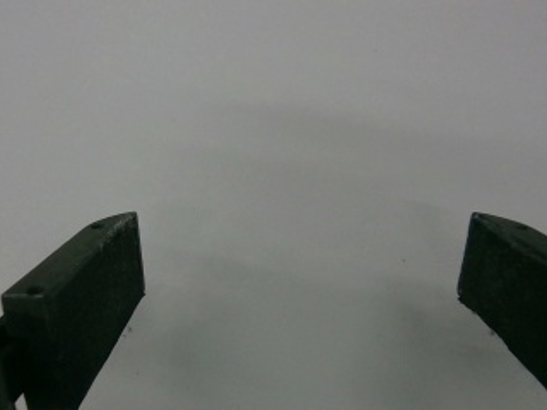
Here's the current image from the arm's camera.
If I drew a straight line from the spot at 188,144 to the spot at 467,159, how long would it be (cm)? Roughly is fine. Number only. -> 11
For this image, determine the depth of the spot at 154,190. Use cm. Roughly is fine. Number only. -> 13
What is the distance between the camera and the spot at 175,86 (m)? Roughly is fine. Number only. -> 0.16
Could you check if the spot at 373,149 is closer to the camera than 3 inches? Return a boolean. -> false
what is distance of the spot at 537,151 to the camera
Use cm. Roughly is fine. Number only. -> 15
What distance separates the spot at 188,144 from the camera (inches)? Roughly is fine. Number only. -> 6
